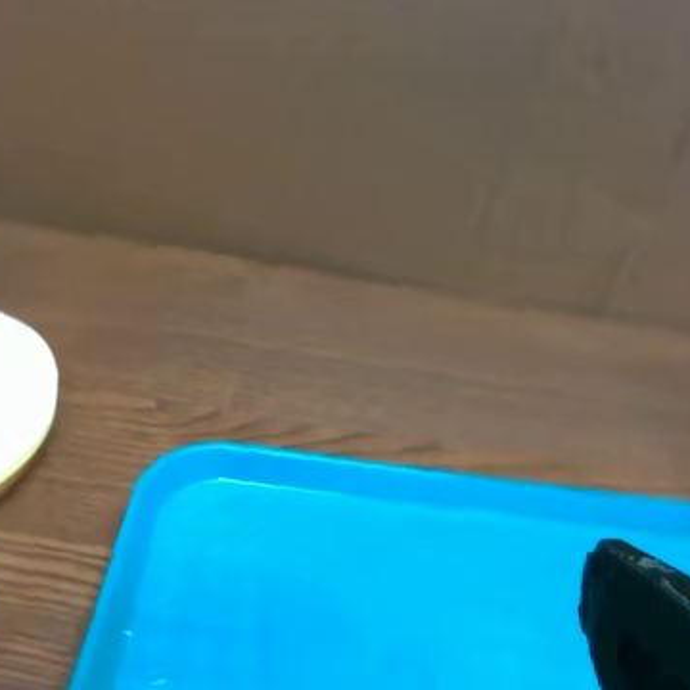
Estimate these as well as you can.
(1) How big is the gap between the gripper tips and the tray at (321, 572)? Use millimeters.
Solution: 217
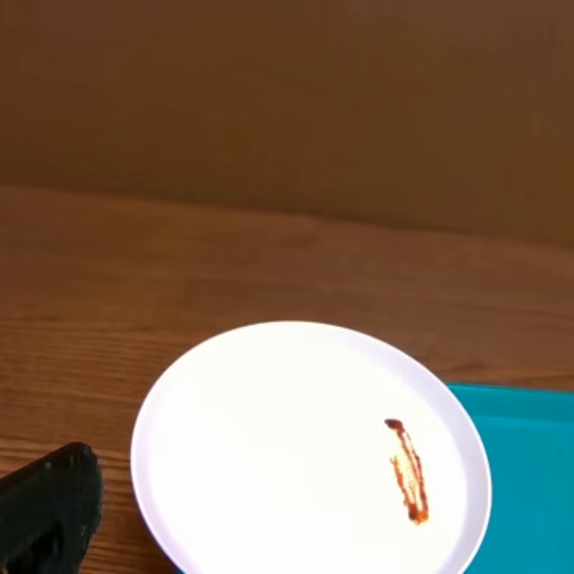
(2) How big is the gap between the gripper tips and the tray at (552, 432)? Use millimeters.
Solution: 286
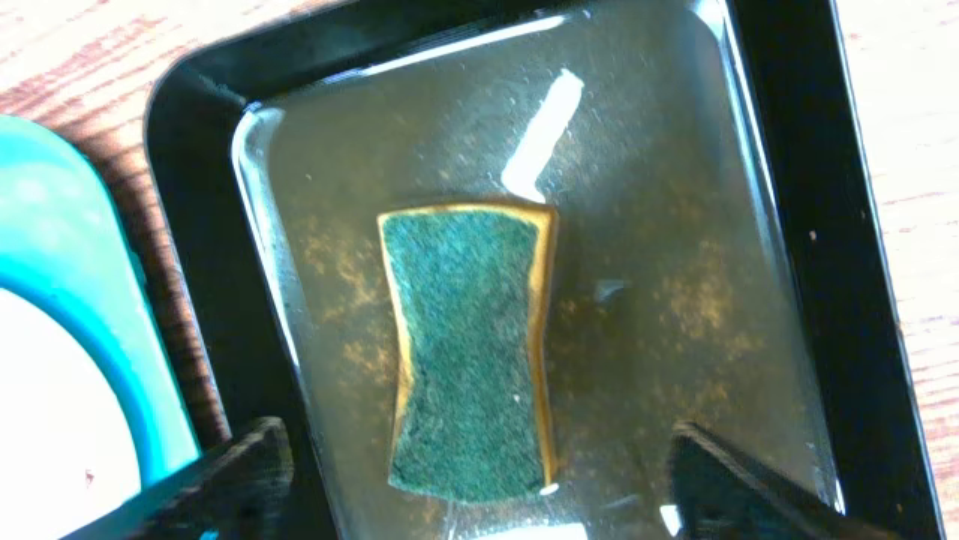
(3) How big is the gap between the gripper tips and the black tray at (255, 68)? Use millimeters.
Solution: 133
